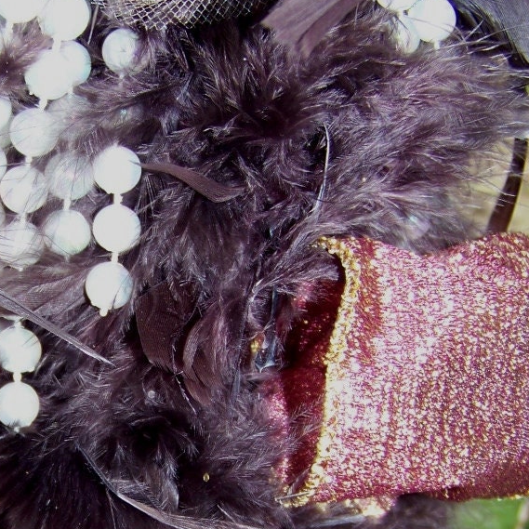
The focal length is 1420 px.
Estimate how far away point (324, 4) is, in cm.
20.2
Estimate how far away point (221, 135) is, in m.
0.22
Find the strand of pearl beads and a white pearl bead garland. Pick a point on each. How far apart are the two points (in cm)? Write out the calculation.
Strand of pearl beads: at (113, 229), depth ≈ 22.1 cm
White pearl bead garland: at (33, 140), depth ≈ 21.8 cm
Difference across the image ≈ 1.8 cm
Depth difference = 22.1 - 21.8 = 0.3 cm
Total distance = sqrt(difference across the image^2 + depth difference^2) = sqrt(1.8^2 + 0.3^2) = 1.8 cm
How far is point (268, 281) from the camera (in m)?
0.22
